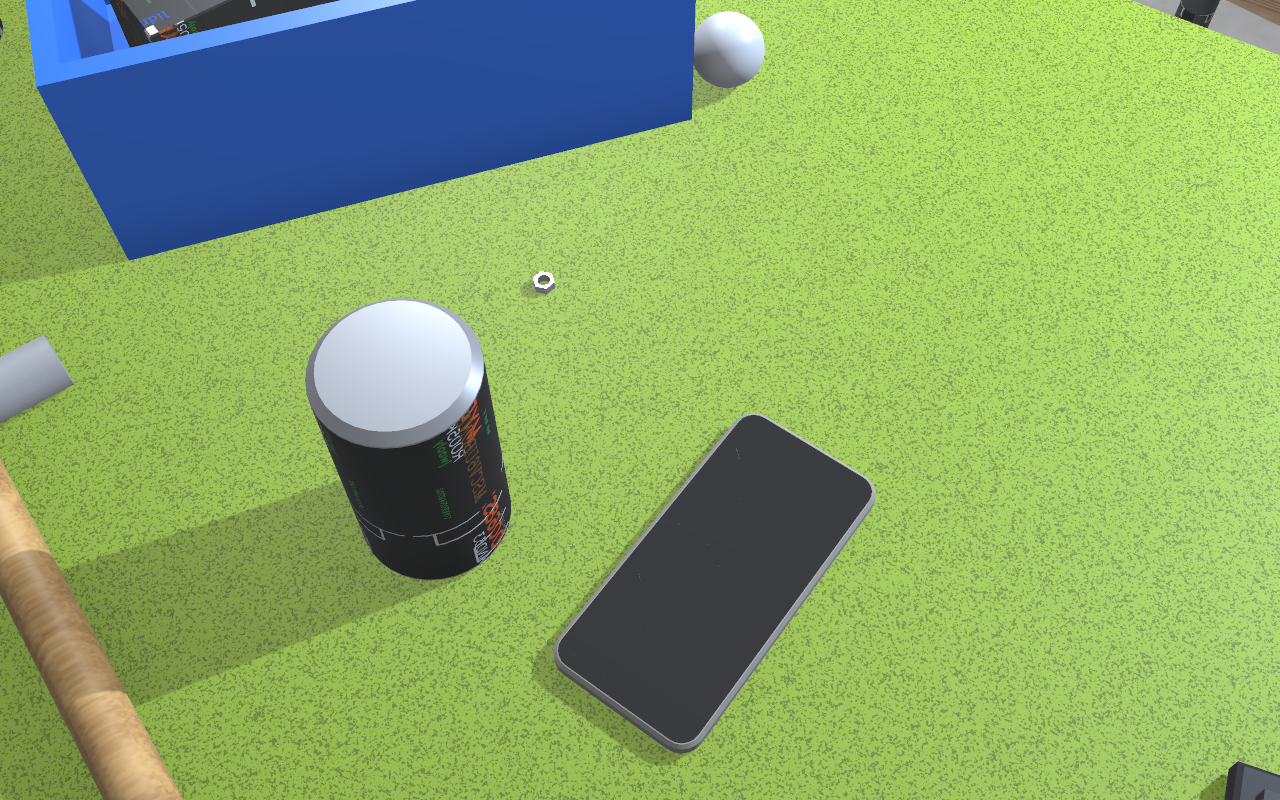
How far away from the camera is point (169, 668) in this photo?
562mm

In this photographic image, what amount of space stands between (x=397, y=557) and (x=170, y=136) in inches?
8.94

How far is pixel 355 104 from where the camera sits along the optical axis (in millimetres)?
640

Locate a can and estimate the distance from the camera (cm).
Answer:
[412,435], 48.1 cm

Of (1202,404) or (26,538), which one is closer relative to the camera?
(26,538)

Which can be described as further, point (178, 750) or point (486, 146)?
point (486, 146)

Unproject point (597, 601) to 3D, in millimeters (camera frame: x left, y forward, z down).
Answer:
(18, 567, 85)

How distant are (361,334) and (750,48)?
307mm

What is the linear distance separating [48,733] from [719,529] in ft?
0.947

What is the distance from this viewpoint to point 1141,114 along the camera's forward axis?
72.4cm

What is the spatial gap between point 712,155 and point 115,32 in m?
0.347

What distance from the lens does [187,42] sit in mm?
588

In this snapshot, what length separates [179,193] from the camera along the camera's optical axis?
2.134ft

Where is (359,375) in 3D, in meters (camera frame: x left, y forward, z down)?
(0.103, 0.492, -0.009)

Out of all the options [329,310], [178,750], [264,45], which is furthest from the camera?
[329,310]

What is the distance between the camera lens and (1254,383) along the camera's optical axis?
2.074 ft

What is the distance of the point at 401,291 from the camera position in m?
0.665

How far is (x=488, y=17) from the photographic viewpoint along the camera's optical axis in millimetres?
623

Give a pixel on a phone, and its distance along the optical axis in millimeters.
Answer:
(714,581), 572 millimeters
